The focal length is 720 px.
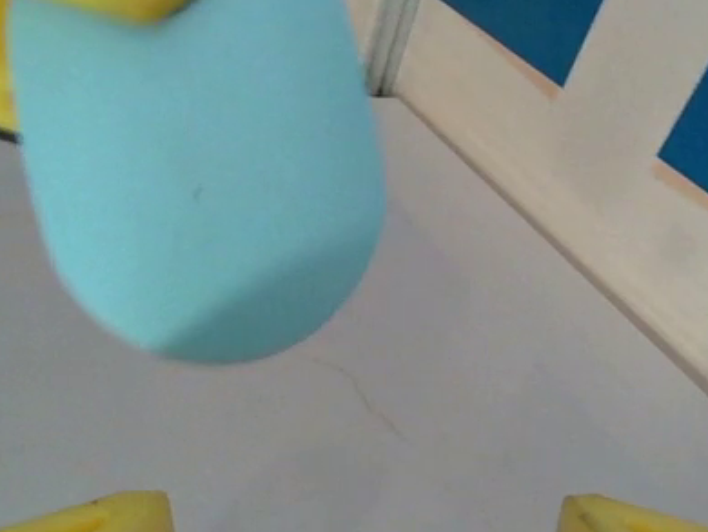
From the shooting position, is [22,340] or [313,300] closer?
[313,300]

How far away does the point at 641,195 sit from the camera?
63.5 cm

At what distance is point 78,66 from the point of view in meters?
0.077

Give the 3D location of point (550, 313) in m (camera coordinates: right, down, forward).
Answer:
(0.169, 0.041, 0.613)

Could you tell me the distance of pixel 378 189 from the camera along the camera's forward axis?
85mm

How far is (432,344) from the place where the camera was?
54.2 centimetres

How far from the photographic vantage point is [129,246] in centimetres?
7.8

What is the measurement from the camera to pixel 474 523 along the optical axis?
1.382 feet

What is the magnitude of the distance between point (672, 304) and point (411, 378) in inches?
10.53

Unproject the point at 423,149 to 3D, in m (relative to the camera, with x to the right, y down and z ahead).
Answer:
(0.079, -0.131, 0.805)

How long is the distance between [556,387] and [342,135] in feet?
1.618

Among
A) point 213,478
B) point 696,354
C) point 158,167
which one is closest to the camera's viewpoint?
point 158,167

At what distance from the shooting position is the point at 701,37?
572 mm

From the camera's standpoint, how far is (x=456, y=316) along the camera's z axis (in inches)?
22.62

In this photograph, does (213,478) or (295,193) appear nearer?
(295,193)

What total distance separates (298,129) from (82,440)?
1.203ft

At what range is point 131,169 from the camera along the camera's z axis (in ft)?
0.252

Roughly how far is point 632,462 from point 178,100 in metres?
0.494

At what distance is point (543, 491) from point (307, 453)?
0.506 feet

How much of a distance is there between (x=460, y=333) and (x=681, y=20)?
31.7 centimetres

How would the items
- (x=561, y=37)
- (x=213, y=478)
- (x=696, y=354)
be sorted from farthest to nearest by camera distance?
(x=561, y=37)
(x=696, y=354)
(x=213, y=478)

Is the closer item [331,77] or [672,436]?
[331,77]

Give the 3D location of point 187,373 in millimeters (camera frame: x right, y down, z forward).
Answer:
(-106, 69, 456)
